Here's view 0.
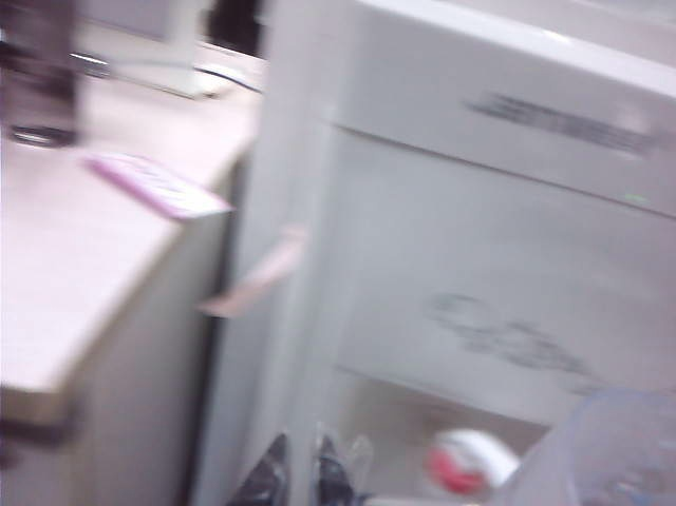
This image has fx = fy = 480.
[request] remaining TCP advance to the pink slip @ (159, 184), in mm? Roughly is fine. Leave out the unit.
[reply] 357
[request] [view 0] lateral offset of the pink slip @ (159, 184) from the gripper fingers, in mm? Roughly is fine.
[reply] left 169
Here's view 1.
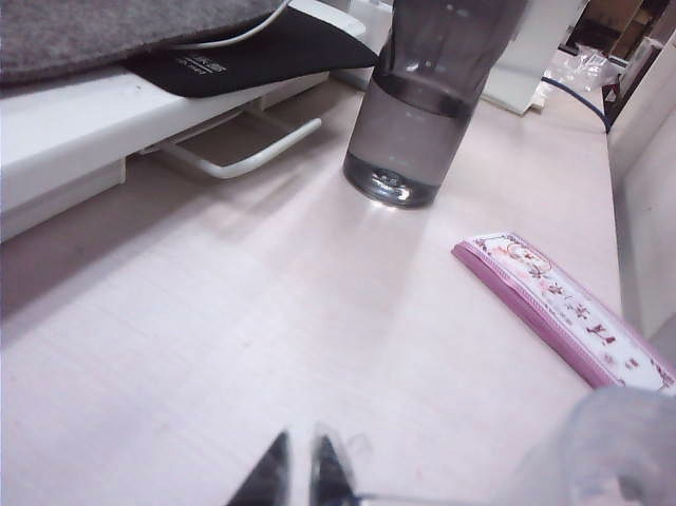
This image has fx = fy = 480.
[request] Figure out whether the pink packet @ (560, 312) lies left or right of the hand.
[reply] right
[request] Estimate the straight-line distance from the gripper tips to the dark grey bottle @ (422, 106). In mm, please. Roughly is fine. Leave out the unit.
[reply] 235
